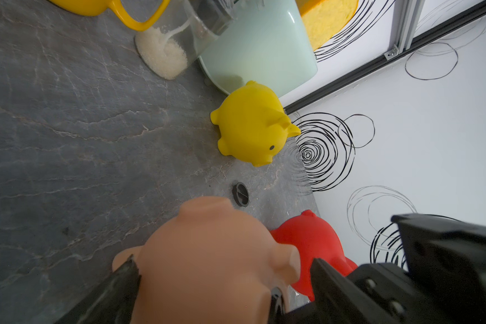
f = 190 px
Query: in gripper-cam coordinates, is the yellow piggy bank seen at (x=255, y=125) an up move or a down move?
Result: up
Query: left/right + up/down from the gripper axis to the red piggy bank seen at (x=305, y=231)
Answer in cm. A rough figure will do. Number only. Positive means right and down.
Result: 13, 14
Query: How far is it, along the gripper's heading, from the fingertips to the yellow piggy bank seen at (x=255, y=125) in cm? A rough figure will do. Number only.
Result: 18
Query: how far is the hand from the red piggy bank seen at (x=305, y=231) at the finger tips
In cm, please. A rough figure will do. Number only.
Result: 24
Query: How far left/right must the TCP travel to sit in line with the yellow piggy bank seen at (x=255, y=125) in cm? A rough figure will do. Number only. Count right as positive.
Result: 4
